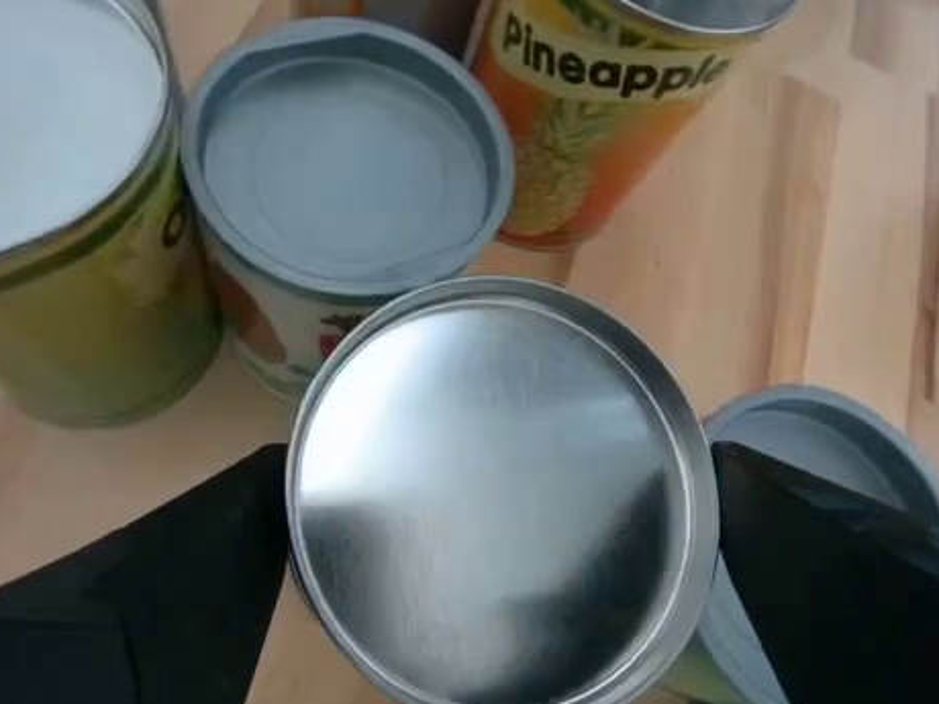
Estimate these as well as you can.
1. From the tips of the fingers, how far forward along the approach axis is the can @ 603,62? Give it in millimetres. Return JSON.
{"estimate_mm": 68}
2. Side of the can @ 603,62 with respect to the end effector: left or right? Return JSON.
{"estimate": "right"}
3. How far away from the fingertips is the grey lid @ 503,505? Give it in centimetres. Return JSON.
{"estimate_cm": 1.0}
